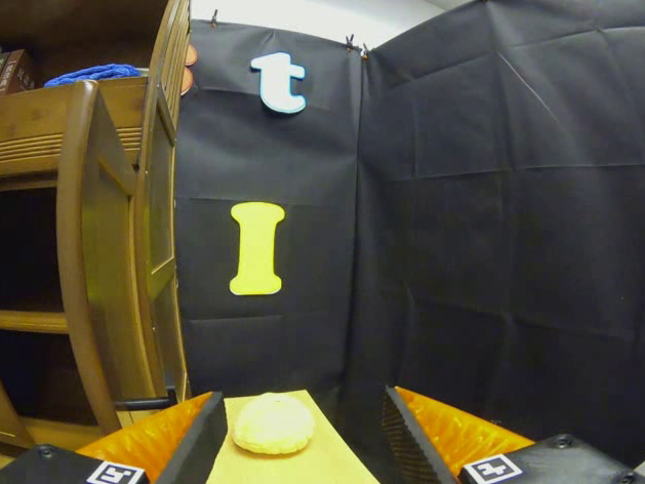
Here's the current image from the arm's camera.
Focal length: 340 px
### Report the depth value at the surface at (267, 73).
About 99.8 centimetres.

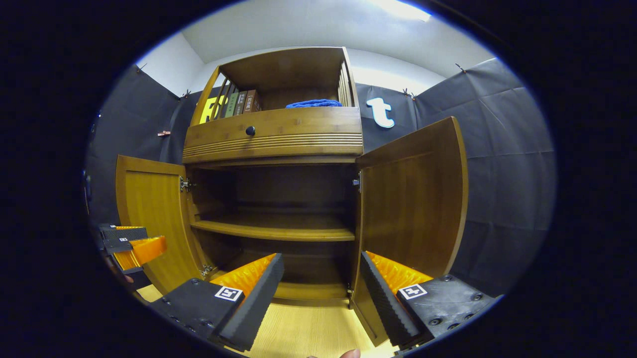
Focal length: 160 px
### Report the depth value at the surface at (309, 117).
About 38.6 centimetres.

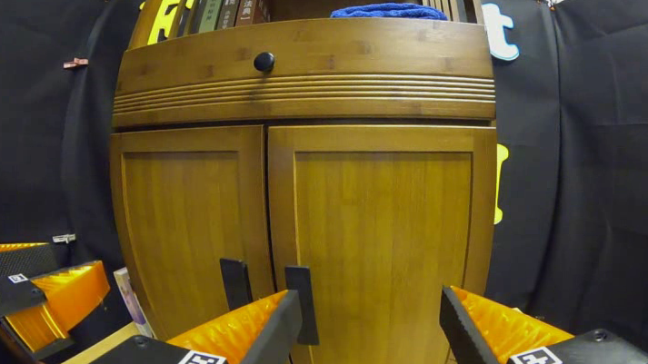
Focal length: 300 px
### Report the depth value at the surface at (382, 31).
About 31.5 centimetres.

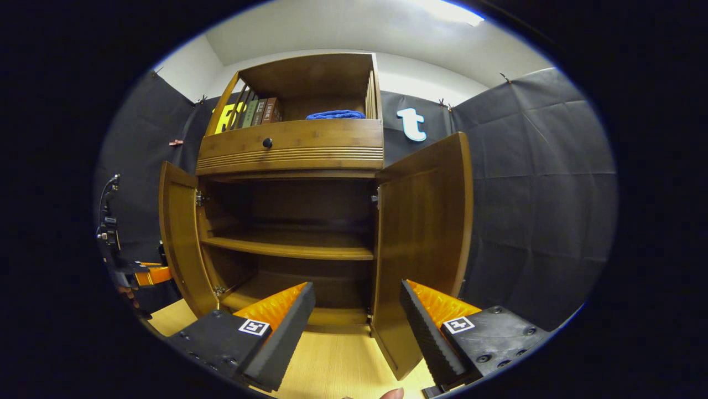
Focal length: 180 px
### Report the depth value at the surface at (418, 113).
About 104.9 centimetres.

